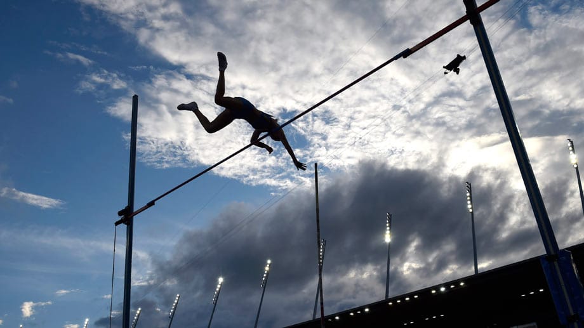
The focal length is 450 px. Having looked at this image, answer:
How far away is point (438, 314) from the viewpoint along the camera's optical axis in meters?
22.0

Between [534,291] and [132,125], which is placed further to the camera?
[534,291]

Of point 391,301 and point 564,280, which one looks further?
point 391,301

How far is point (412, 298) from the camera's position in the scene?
1909 centimetres

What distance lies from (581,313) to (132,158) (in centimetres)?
907

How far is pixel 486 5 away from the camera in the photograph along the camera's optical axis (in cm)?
598

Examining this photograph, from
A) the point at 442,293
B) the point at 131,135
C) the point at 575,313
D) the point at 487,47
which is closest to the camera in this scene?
the point at 575,313

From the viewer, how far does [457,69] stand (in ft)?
21.4

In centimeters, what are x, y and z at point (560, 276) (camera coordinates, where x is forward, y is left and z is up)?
(439, -262, -110)

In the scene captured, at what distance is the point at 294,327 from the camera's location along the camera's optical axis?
2519 centimetres

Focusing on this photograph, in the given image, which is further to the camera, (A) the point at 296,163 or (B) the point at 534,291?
(B) the point at 534,291

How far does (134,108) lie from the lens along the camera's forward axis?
35.1ft

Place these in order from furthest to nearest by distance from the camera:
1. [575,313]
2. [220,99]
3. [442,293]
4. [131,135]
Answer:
[442,293], [131,135], [220,99], [575,313]

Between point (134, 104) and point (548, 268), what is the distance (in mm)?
9255

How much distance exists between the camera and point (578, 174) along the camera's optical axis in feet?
80.2

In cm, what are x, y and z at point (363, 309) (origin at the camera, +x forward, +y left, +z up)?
(2094, -333, -679)

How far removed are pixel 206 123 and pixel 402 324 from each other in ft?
64.0

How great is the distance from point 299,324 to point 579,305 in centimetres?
2161

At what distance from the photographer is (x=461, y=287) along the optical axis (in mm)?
17922

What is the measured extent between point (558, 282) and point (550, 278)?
0.08m

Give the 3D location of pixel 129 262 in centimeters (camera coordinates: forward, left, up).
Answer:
(951, 344, -210)

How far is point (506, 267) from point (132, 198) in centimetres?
1333

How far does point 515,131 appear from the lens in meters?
5.22
